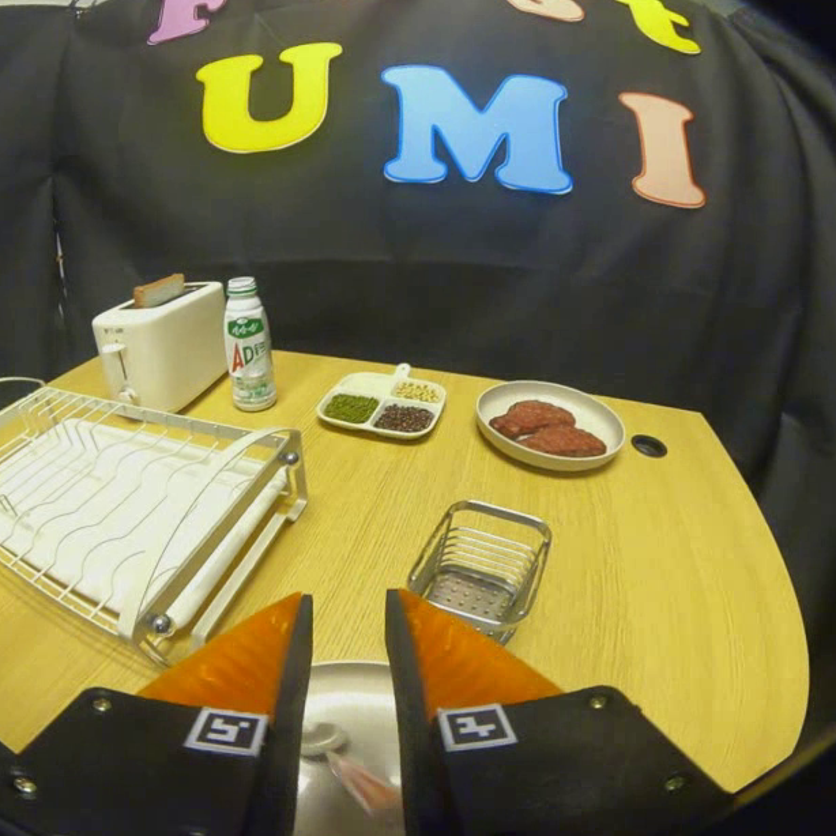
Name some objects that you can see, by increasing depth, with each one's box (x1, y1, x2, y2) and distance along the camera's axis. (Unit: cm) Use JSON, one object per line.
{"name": "metal wire basket", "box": [407, 500, 551, 644], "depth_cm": 34.7}
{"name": "brown meat patty", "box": [519, 425, 606, 457], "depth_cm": 49.2}
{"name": "white toaster", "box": [93, 282, 226, 413], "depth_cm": 52.0}
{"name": "white bottle", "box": [223, 276, 276, 411], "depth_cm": 52.6}
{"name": "brown meat patty", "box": [489, 400, 575, 440], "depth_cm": 54.0}
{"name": "blue letter", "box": [381, 65, 572, 195], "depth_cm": 54.5}
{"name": "white divided plate", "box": [477, 380, 626, 471], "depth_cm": 55.3}
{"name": "white divided plate", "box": [317, 364, 447, 440], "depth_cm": 63.3}

